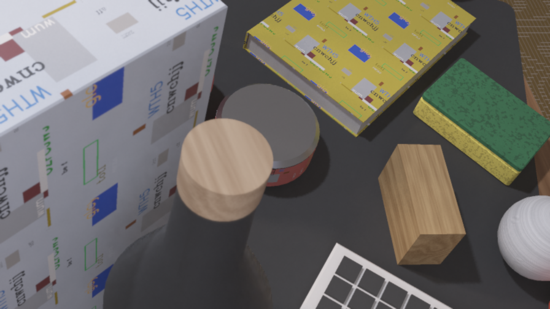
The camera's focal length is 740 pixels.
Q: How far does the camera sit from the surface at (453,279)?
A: The camera is 23.1 inches from the surface at (453,279).
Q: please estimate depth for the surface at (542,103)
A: It's roughly 64.3 inches from the lens.
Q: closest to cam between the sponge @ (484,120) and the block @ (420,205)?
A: The block.
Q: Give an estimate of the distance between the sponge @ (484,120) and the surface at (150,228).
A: It comes to 13.8 inches.
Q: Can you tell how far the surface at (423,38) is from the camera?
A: 27.7 inches or so.
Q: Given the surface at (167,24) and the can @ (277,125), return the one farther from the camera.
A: I'd go with the can @ (277,125).
